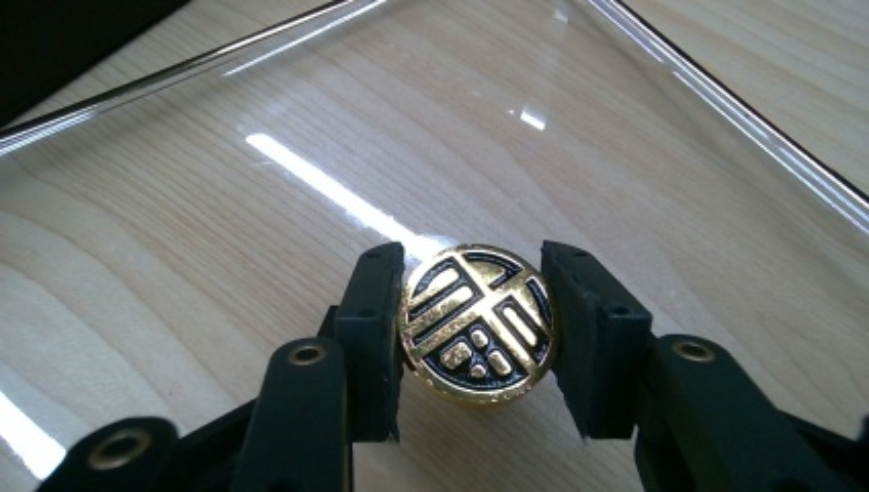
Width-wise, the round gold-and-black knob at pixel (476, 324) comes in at 1.1 in.
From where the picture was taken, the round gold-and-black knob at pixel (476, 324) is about 3.0 in away.
